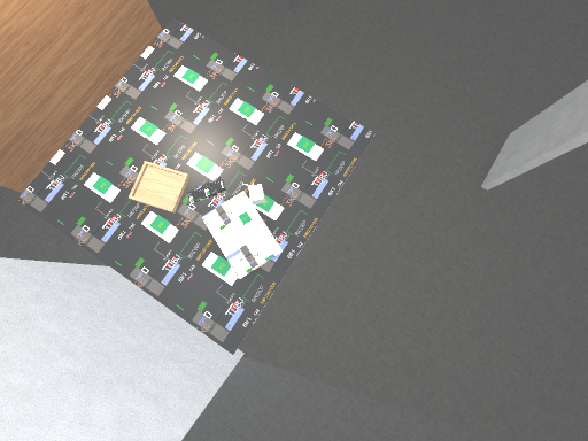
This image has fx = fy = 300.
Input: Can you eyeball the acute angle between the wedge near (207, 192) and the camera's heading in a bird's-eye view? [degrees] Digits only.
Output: 72
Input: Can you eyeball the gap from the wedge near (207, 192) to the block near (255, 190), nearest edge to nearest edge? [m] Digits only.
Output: 0.076
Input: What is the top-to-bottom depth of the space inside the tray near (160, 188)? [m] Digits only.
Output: 0.012
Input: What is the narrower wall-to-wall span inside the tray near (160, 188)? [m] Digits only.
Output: 0.115
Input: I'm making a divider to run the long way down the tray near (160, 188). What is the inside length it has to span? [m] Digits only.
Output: 0.134
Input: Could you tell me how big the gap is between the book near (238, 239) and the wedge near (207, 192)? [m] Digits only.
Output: 0.039
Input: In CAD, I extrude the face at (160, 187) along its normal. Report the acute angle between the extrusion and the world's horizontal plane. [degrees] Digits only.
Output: 90
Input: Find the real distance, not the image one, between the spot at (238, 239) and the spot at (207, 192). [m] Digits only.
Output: 0.186
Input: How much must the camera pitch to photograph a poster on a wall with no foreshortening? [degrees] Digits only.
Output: 78
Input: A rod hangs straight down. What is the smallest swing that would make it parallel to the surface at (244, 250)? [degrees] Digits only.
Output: 90
